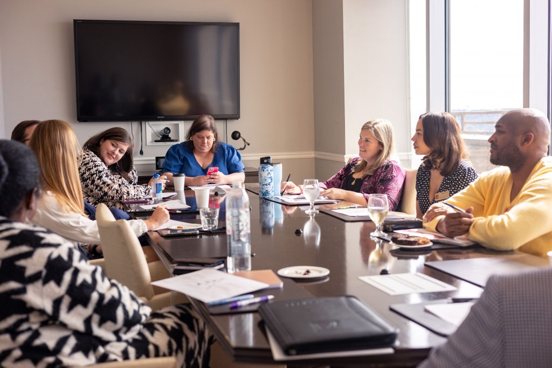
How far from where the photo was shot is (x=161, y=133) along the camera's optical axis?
18.0 ft

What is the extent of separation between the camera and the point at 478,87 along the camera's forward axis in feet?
14.0

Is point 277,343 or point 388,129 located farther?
point 388,129

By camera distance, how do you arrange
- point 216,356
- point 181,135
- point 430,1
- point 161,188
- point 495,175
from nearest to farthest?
point 216,356
point 495,175
point 161,188
point 430,1
point 181,135

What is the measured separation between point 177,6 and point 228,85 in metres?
0.90

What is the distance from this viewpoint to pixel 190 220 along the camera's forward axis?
8.18ft

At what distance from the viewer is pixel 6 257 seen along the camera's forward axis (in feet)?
3.79

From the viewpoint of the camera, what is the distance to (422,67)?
16.2 feet

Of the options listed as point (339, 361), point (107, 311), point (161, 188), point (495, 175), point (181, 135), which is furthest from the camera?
point (181, 135)

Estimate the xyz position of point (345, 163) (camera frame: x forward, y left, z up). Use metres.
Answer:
(5.17, -0.64, 0.19)

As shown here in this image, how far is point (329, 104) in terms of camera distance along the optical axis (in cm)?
542

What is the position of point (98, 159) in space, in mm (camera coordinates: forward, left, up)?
(3457, 1099, 150)

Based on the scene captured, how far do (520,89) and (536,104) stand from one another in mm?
216

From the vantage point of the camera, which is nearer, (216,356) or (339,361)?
(339,361)

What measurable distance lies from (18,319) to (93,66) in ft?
14.4

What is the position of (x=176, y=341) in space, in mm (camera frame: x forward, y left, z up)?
(1410, 251, -397)

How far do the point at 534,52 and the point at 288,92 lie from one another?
2711mm

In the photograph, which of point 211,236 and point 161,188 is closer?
point 211,236

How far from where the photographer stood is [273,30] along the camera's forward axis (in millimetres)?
5676

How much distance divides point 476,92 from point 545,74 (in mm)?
789

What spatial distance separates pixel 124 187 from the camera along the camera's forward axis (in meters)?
3.44

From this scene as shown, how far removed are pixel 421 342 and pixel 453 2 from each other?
4130mm

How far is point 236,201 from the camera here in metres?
1.59
